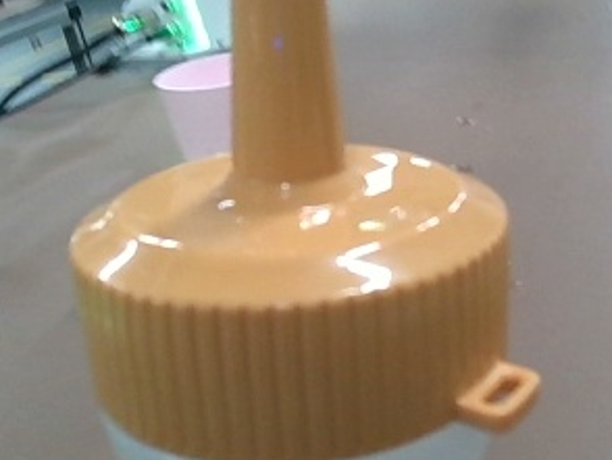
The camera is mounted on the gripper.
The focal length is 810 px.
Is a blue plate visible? no
